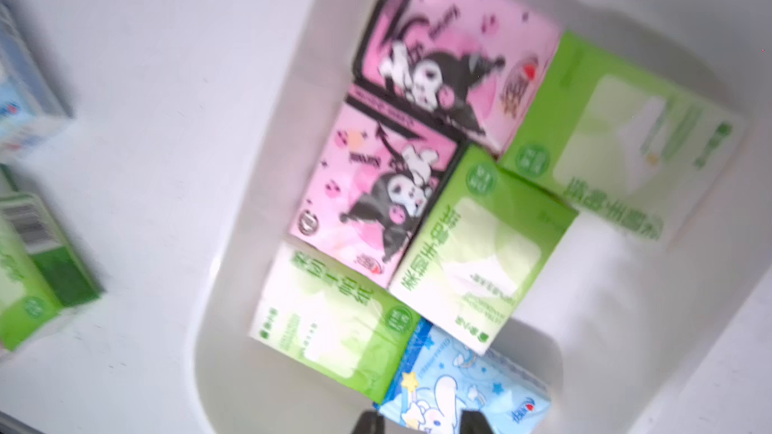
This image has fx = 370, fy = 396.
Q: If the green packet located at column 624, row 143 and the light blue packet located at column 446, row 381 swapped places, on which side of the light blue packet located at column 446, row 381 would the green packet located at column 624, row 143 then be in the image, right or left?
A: left
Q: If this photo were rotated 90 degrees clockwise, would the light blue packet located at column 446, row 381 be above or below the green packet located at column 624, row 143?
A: above
